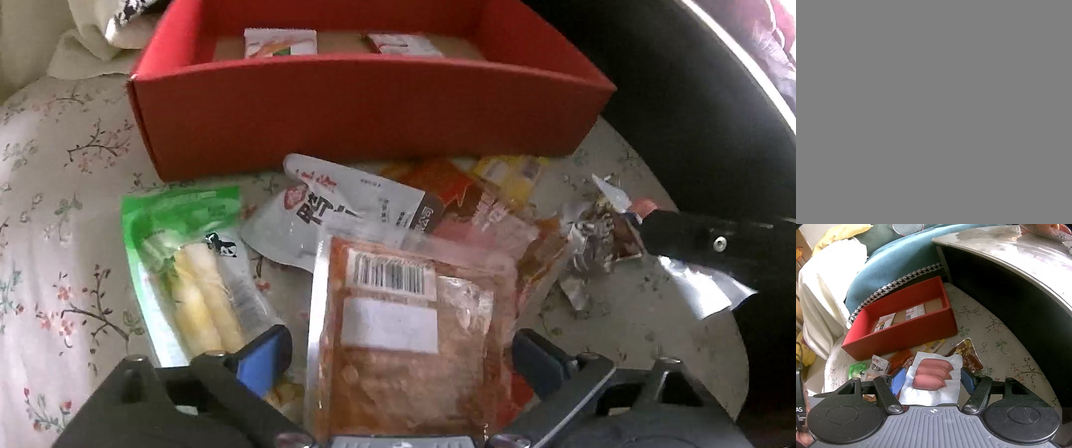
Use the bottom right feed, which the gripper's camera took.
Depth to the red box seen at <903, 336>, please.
10.0 in.
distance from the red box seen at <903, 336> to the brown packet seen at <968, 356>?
5.2 in.
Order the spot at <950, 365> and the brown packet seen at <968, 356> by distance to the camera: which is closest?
The spot at <950, 365>.
